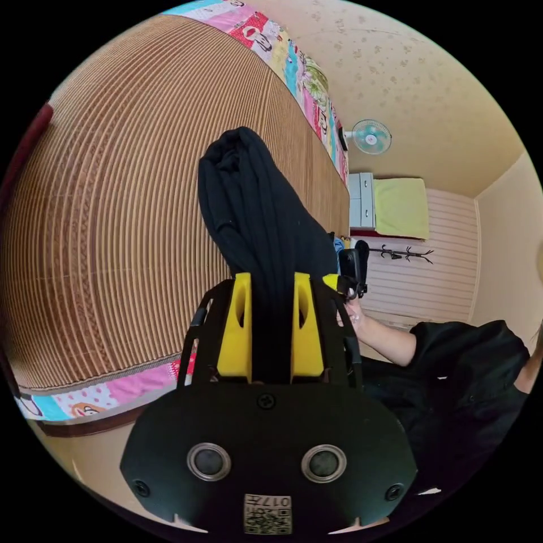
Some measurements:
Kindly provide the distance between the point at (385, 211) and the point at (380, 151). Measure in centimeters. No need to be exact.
151 centimeters
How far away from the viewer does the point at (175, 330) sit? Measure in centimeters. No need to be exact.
28 centimeters
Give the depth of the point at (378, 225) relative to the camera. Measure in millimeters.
2485 millimeters
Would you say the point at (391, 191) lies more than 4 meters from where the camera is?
no
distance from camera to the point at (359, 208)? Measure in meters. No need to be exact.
2.50 meters
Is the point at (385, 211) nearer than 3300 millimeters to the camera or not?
yes
